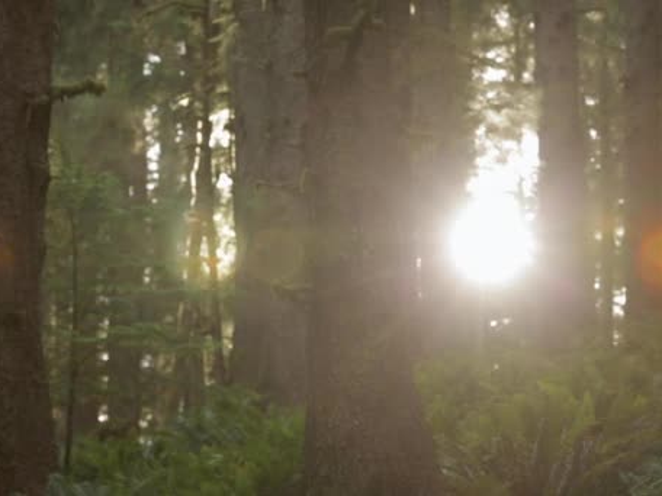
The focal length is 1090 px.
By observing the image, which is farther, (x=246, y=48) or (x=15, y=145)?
(x=246, y=48)

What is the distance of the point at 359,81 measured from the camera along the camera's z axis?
6.68m

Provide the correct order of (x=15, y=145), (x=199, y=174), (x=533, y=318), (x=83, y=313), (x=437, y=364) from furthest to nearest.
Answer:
(x=199, y=174)
(x=533, y=318)
(x=437, y=364)
(x=83, y=313)
(x=15, y=145)

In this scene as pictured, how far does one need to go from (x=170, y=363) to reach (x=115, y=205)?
1777cm

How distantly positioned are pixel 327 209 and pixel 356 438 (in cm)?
140

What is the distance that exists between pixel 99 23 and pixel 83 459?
44.9 feet

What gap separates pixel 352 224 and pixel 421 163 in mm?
10127

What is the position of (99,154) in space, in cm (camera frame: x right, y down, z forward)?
(-473, -192, 2252)

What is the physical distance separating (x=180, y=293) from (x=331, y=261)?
5834 millimetres

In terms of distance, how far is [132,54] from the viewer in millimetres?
22896

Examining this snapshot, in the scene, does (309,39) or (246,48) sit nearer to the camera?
(309,39)

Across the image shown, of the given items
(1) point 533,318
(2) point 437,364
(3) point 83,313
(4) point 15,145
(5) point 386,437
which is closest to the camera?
(5) point 386,437

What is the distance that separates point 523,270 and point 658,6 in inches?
438

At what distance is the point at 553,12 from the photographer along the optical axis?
14.7 meters

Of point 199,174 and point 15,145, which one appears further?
point 199,174

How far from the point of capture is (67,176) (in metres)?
10.1

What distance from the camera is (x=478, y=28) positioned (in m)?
23.9

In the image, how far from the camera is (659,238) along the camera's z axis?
12.0 metres

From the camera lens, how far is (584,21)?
922 inches

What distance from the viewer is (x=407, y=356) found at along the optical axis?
675 centimetres

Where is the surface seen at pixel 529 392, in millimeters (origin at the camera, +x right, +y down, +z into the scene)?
(1681, 1226, 9236)

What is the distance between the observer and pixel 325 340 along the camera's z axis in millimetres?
6668

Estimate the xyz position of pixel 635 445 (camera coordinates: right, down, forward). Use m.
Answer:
(2.04, 1.33, 7.28)
